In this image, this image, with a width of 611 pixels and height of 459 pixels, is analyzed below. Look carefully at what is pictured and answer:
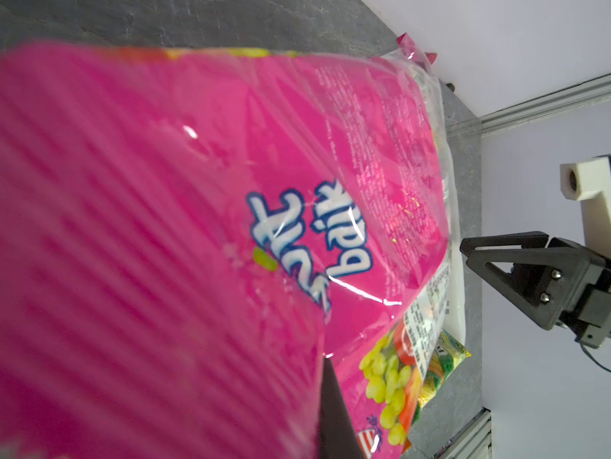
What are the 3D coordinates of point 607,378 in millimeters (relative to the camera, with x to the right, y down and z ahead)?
(613, 282, 526)

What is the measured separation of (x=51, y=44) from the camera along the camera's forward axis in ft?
0.570

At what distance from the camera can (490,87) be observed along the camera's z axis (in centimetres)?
58.7

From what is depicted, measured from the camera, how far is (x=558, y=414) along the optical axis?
578 mm

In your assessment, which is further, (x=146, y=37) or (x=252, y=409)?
(x=146, y=37)

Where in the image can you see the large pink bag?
[133,238]

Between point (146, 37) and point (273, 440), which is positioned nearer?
point (273, 440)

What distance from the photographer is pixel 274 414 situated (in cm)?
6.8

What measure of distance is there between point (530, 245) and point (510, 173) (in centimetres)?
55.1

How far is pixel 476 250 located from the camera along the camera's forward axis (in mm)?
240

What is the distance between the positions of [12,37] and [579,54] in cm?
81.4

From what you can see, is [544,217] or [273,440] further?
[544,217]

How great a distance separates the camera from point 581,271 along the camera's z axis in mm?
195

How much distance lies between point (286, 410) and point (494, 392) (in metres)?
0.846

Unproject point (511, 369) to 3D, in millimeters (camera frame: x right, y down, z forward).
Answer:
(508, 324, 641)

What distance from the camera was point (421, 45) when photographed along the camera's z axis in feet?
1.549

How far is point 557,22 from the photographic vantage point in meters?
0.427

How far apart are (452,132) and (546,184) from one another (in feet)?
0.873
